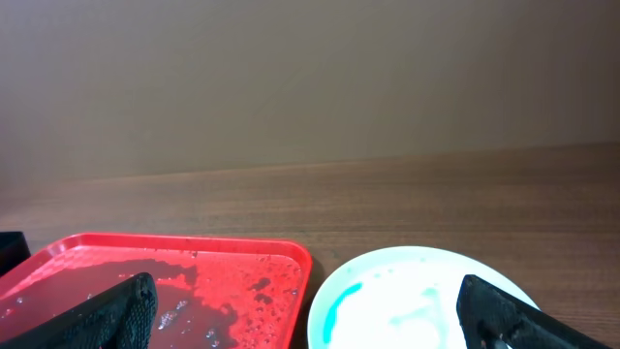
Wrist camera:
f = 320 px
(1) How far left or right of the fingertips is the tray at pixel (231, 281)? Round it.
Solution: Looks like 9 cm left.
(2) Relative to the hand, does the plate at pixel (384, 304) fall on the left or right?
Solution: Hmm, right.
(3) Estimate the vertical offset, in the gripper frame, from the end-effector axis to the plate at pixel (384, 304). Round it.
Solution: The gripper should go 17 cm down.
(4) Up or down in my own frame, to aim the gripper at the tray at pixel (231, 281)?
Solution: It's down.
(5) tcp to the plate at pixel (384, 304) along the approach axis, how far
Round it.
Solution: 15 cm or so.
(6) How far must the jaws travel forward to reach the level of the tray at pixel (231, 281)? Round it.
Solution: Roughly 20 cm.
